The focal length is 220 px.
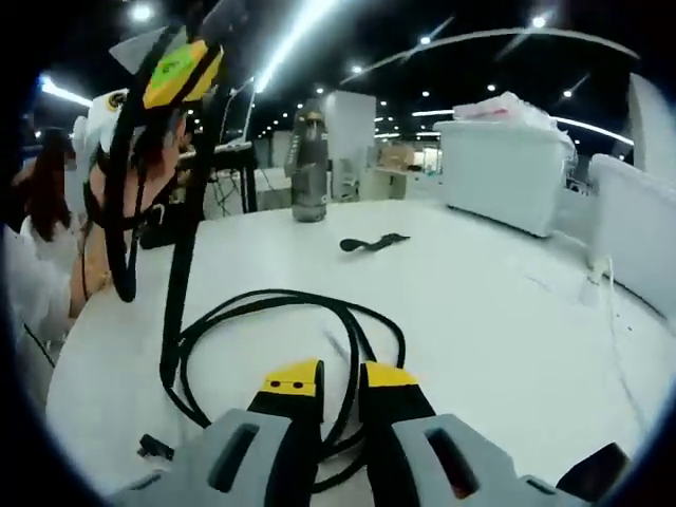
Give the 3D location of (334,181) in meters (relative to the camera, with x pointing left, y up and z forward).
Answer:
(0.284, 1.553, 4.541)

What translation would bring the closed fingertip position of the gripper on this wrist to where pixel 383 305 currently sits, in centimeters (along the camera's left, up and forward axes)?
(-2.1, 1.0, 6.6)

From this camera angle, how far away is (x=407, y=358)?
0.137 metres

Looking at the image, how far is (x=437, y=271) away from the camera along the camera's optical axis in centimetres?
25.6

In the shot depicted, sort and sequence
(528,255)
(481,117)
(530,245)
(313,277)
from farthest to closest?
(481,117), (530,245), (528,255), (313,277)

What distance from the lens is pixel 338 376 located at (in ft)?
0.406

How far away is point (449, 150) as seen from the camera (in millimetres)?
580

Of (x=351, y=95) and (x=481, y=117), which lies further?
(x=351, y=95)

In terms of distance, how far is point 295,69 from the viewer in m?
3.110

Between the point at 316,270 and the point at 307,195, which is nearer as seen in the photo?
the point at 316,270

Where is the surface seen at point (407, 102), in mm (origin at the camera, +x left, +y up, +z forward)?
(-1439, 3680, 4376)

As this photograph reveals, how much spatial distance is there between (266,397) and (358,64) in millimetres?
4710

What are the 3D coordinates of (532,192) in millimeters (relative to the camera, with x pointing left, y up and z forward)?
(-458, 153, 396)

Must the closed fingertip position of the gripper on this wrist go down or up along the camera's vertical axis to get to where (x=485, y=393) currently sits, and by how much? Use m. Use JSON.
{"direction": "down", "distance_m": 0.033}

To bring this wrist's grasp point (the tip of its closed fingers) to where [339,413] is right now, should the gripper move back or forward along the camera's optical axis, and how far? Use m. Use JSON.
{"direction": "back", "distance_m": 0.031}

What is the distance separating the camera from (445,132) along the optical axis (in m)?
0.563

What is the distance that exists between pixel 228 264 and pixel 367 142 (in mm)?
5010

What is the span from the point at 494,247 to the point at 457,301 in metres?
0.223

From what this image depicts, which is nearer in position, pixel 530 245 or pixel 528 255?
pixel 528 255

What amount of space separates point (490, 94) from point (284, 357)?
16.884 ft

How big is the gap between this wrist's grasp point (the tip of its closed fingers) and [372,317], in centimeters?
5.2

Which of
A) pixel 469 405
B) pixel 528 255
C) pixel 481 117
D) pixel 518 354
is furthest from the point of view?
pixel 481 117

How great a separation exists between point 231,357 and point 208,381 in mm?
26

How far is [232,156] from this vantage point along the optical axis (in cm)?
57.3

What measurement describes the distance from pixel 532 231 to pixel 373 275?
1.605 ft

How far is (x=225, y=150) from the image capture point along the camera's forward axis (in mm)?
502

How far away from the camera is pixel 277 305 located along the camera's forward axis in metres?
0.187
